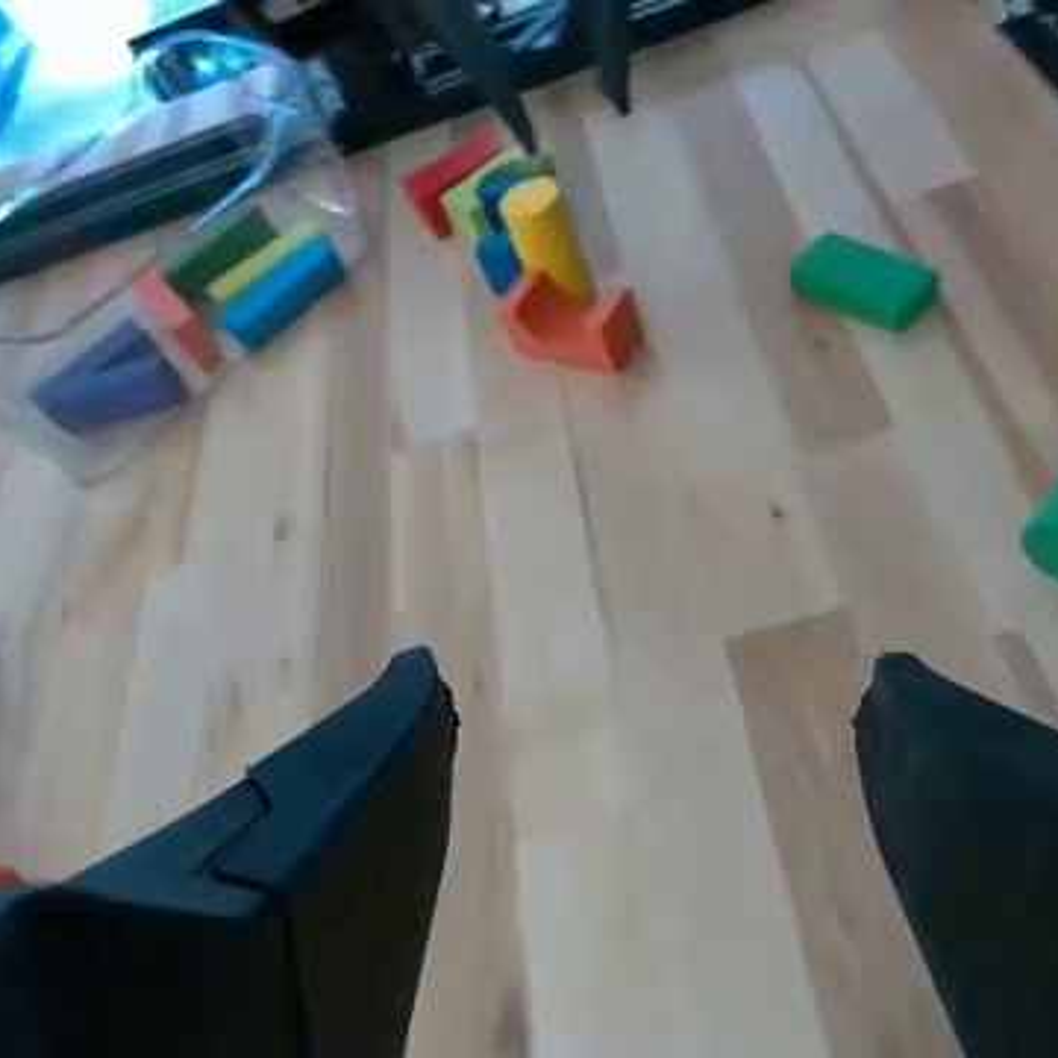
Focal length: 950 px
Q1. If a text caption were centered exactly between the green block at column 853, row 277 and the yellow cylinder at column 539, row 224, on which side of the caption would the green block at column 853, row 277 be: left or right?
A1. right

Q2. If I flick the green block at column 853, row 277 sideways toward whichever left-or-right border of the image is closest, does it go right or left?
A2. right

